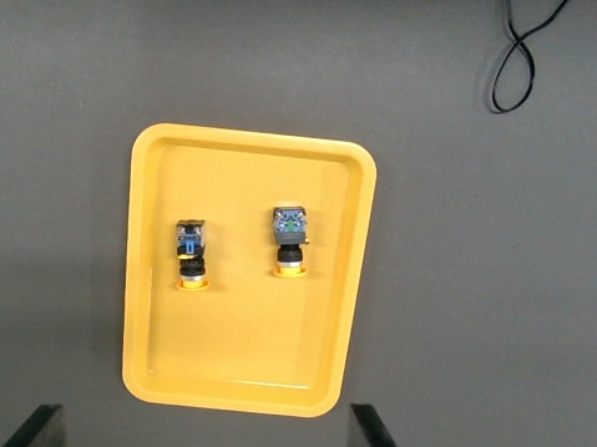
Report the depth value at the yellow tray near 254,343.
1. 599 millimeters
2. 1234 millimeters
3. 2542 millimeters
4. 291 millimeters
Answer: 1.
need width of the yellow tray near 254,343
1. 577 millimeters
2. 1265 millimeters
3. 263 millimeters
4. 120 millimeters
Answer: 3.
